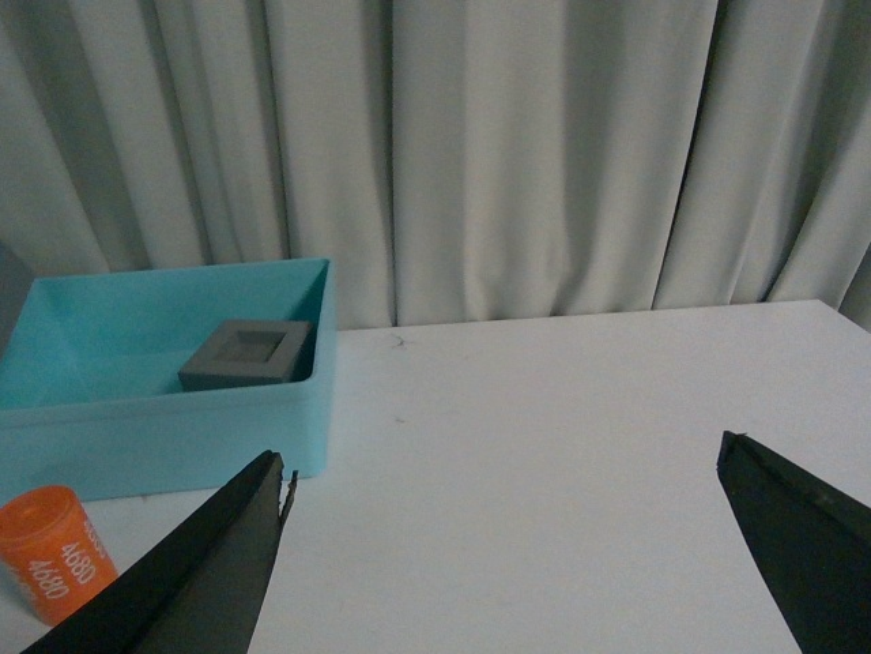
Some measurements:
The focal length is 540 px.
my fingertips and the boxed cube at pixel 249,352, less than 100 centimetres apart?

Yep

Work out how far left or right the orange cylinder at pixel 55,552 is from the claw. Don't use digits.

Twenty-three centimetres to the left

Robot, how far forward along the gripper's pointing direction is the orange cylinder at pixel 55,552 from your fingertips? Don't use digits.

Thirteen centimetres

